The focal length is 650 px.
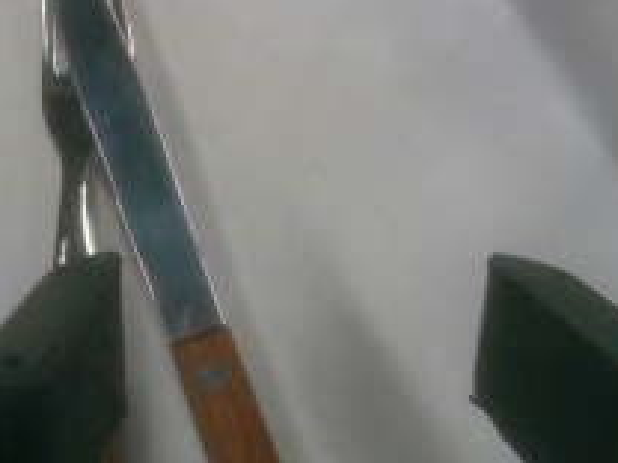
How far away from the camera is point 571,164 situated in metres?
0.16

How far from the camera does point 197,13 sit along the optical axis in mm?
166

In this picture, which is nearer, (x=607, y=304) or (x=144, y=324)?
(x=607, y=304)

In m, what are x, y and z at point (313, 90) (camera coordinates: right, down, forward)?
(0.001, -0.035, 0.162)

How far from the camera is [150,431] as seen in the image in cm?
14.3

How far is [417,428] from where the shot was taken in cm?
14.6

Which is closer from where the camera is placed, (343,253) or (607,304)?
(607,304)

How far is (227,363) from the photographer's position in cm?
13.6

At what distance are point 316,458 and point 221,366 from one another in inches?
1.23

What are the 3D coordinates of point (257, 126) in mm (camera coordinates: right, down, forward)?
(-13, -26, 160)

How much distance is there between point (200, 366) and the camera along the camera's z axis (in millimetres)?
136

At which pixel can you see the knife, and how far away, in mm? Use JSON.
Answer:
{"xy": [173, 286], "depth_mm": 142}

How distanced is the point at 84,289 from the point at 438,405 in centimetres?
9.1

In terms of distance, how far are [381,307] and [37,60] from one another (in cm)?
10.7

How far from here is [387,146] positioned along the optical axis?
0.16 metres

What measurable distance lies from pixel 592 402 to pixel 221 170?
10.3 centimetres

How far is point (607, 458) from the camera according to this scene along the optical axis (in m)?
0.07
